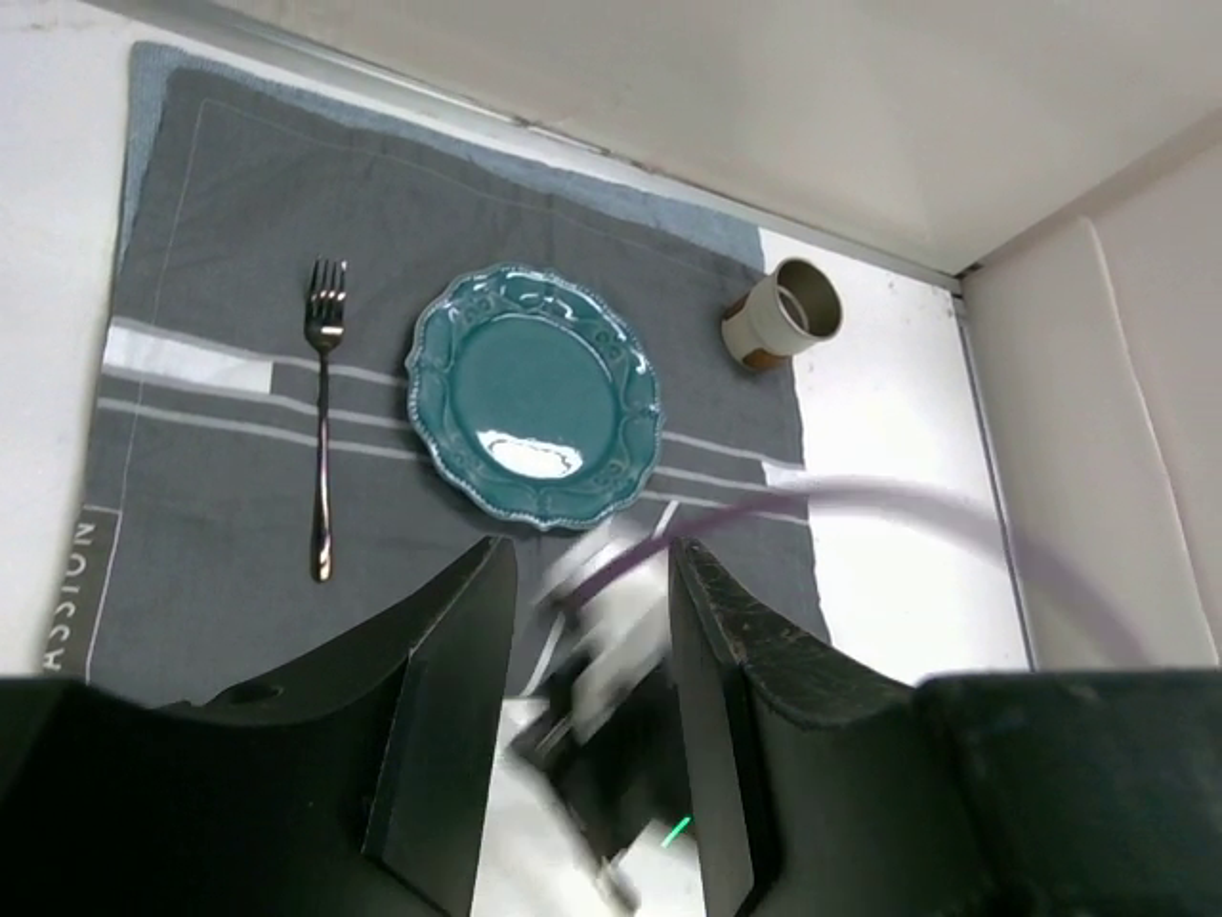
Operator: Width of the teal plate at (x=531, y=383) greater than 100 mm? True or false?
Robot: true
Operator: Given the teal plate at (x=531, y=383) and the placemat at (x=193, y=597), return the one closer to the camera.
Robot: placemat
